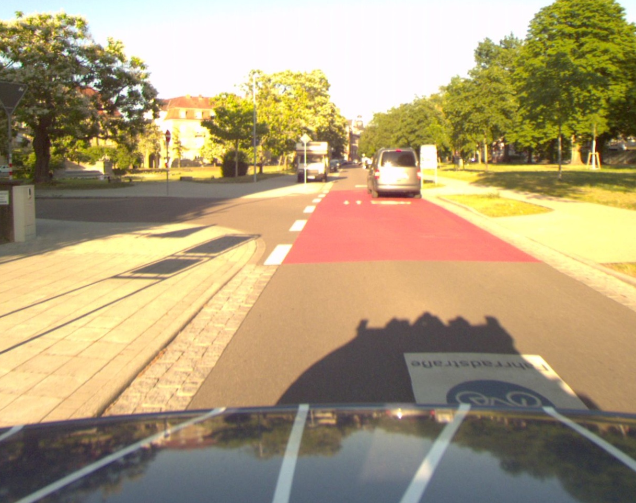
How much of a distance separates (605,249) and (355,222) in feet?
17.6

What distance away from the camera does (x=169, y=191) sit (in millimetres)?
23368

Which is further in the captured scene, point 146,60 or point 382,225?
point 146,60

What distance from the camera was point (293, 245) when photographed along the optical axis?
9148 mm

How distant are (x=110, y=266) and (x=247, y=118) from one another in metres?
25.2

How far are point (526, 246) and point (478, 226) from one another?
2382mm

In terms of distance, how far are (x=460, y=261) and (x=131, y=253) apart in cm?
553

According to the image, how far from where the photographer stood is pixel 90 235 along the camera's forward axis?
1012 centimetres

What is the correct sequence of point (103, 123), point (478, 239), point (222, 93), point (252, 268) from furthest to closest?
point (222, 93), point (103, 123), point (478, 239), point (252, 268)

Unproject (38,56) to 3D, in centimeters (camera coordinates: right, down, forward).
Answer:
(-1415, -968, 2216)

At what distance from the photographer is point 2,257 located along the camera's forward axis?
7.93m

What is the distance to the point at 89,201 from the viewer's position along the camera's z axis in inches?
776

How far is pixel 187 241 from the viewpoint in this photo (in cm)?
960

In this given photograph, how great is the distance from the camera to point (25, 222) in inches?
349

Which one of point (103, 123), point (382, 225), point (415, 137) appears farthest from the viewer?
point (415, 137)

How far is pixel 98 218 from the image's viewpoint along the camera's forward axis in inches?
542

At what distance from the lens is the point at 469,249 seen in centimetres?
858

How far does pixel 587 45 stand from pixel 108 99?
4648cm

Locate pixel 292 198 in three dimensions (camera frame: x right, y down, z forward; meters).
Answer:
(-1.14, -2.28, 20.05)

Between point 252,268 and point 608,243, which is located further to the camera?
point 608,243

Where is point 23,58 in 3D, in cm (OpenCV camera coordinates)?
(-1678, -1082, 2493)

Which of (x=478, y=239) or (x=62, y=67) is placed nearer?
(x=478, y=239)

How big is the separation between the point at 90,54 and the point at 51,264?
69.8ft
